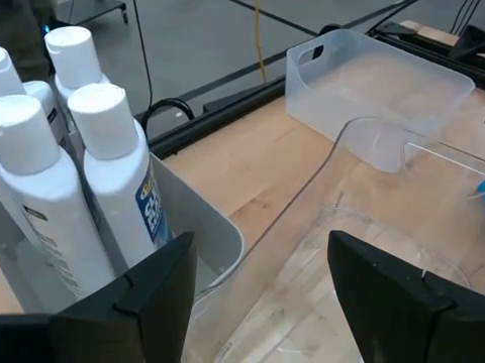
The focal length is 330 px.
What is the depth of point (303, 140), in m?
0.423
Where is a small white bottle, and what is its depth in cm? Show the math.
Location: (35, 165)
Opposite edges: (22, 207), (77, 176)
Apparent size = sqrt((77 - 22)^2 + (207 - 176)^2) = 63 px
Actual size ≈ 3.2 cm
Distance = focal length * actual size / apparent size = 330 * 3.2 / 63 = 16.8 cm
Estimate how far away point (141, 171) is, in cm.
17.3
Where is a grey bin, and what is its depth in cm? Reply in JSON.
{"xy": [41, 293], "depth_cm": 27.1}
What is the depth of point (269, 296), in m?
0.279
